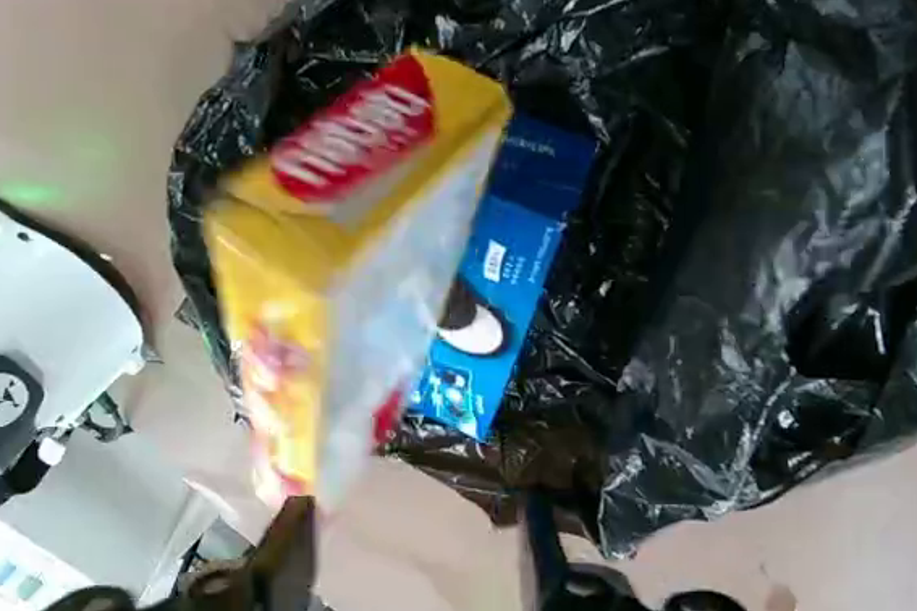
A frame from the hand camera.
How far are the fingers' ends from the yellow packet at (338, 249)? about 2.8 inches
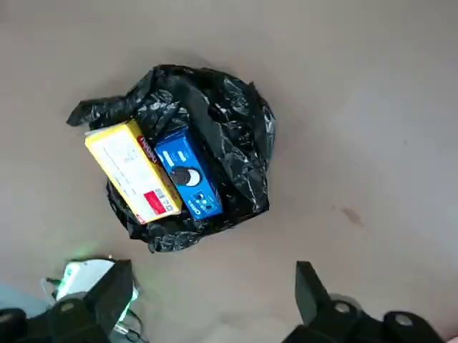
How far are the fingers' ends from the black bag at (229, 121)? about 11.9 inches
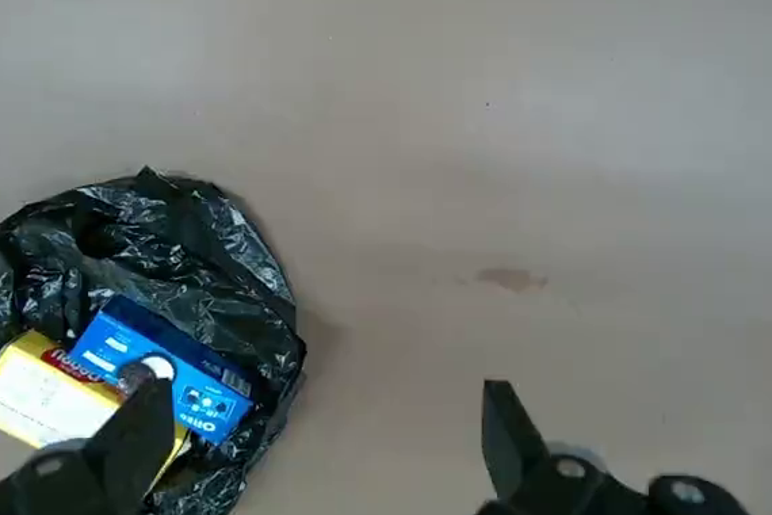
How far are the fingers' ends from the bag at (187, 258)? about 13.4 inches
